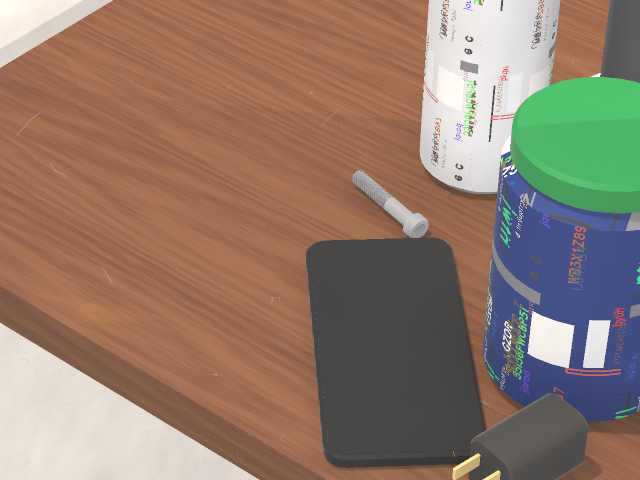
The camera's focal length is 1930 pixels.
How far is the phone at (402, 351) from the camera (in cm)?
90.9
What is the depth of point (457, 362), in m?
0.90
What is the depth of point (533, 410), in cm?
83.9
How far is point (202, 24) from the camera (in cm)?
112.9
